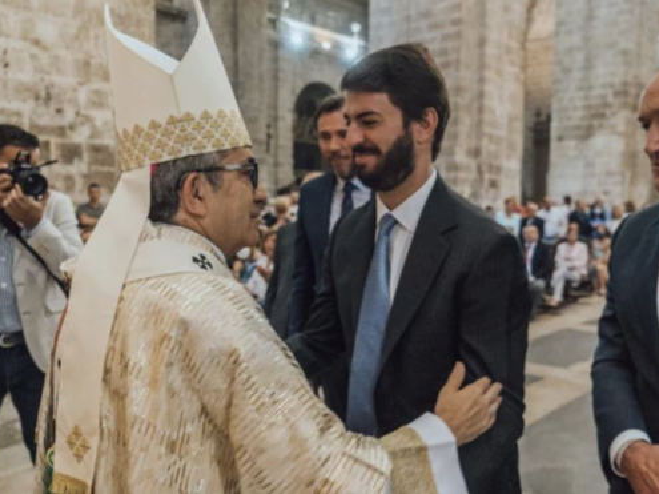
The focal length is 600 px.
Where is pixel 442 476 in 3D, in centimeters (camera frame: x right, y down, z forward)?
(21, 42, 110)

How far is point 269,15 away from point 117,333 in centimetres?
1752

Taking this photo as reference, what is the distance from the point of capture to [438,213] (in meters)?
1.48

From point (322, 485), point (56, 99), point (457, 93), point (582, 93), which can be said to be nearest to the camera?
point (322, 485)

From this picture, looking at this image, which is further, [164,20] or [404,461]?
[164,20]

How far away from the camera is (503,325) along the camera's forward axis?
137cm

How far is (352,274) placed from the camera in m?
1.59

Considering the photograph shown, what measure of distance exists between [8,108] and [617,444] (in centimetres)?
414

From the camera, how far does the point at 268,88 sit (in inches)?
675

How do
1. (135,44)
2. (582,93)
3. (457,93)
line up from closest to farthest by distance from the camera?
1. (135,44)
2. (457,93)
3. (582,93)

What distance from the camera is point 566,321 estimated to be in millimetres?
6751

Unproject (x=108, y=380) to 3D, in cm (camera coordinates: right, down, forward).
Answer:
(-37, 22, 102)

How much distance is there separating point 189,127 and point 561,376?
4.31m

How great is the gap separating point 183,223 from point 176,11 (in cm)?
1356

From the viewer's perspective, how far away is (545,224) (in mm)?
9454

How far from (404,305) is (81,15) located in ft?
13.2

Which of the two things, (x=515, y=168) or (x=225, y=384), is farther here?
(x=515, y=168)

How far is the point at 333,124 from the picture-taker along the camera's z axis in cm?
260

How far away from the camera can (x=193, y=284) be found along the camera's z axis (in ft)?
3.30

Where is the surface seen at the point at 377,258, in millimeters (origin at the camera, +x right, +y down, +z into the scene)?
(122, 31, 1530)

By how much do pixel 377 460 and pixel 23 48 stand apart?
4163 millimetres

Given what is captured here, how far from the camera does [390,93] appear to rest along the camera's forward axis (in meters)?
1.49

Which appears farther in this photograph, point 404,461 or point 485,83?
point 485,83
